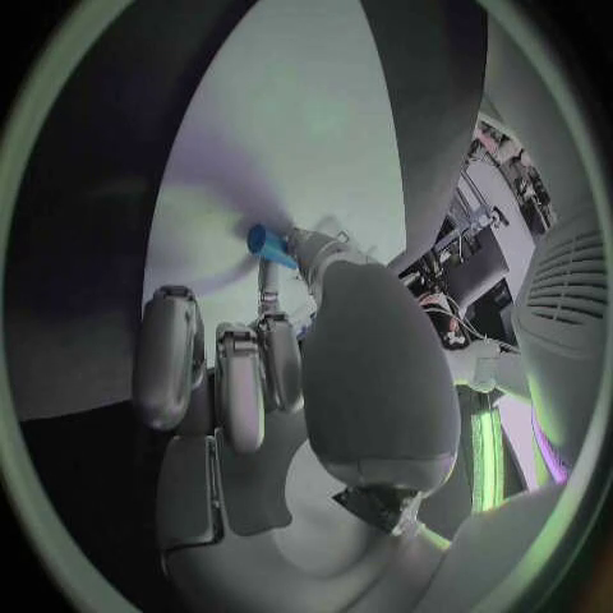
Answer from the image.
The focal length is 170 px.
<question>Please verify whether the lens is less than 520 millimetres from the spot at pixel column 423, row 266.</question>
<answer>No.</answer>
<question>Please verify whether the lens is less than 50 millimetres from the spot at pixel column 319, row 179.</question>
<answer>No.</answer>
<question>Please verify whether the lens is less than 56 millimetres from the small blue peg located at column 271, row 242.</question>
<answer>No.</answer>
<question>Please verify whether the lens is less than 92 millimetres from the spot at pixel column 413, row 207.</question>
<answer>No.</answer>
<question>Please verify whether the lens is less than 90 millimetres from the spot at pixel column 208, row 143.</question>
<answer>Yes.</answer>
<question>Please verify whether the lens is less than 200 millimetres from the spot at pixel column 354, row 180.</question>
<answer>Yes.</answer>
